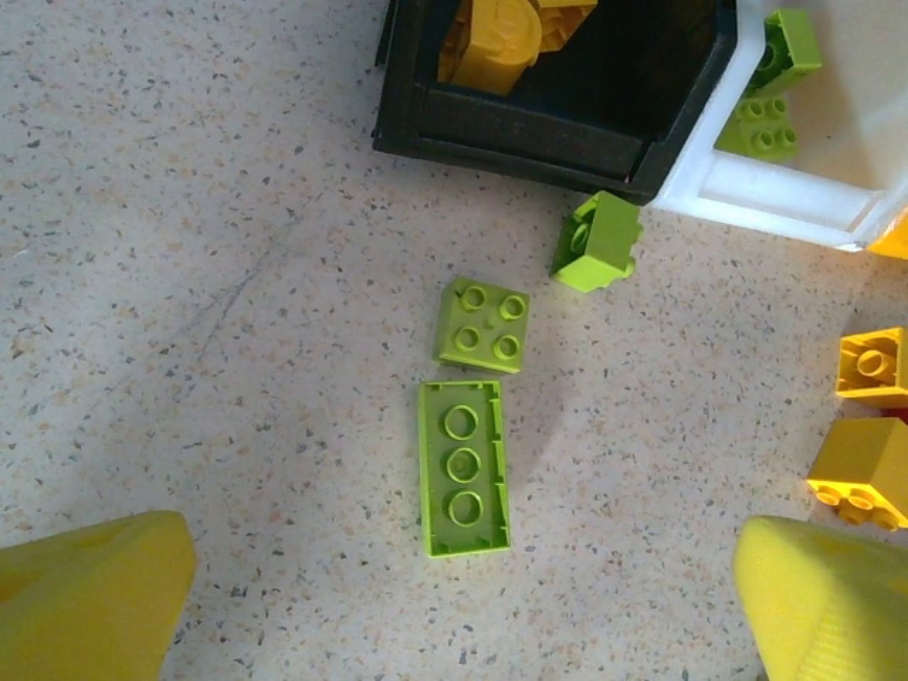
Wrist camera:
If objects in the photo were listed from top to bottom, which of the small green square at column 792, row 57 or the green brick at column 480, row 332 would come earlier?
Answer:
the small green square
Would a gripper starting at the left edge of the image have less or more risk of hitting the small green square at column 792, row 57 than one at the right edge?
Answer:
less
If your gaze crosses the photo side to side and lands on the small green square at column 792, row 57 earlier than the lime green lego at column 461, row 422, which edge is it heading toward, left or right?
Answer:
left
